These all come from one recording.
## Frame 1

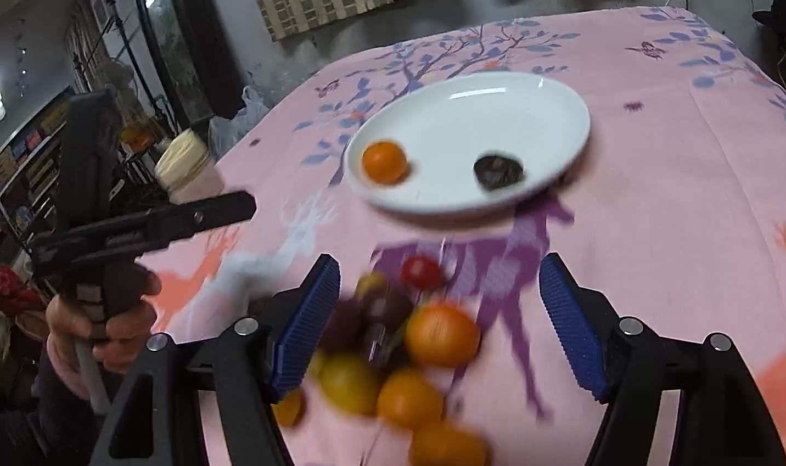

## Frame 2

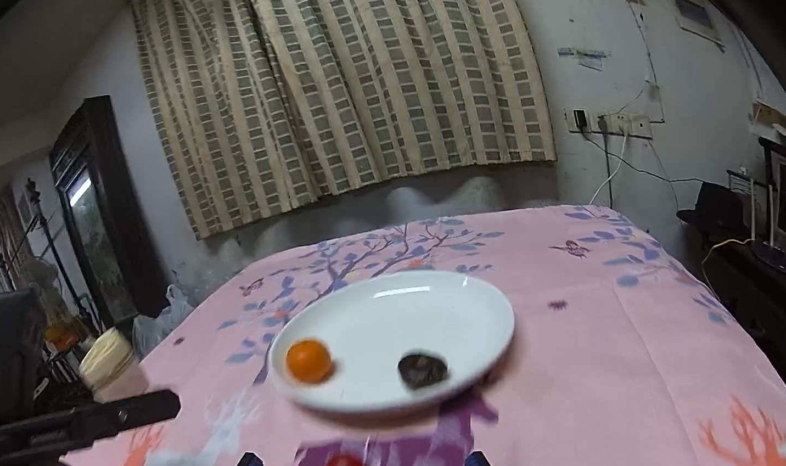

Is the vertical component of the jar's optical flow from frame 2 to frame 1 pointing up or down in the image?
up
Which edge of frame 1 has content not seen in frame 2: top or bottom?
bottom
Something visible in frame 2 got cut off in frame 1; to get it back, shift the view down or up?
up
